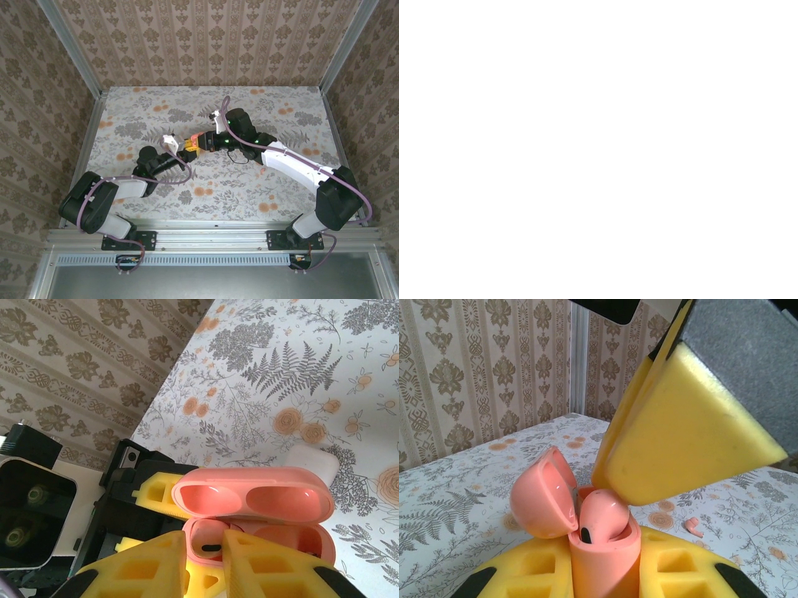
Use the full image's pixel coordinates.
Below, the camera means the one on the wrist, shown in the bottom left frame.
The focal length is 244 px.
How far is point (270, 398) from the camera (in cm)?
36.6
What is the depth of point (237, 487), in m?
0.09
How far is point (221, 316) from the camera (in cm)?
52.9
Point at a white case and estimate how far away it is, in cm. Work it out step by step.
Location: (315, 461)
Endpoints: (289, 450), (336, 473)
Apparent size = √((336 − 289)² + (473 − 450)²) = 52 px
Actual size ≈ 6.1 cm
Depth = focal length × actual size / apparent size = 244 × 6.1 / 52 = 28.6 cm
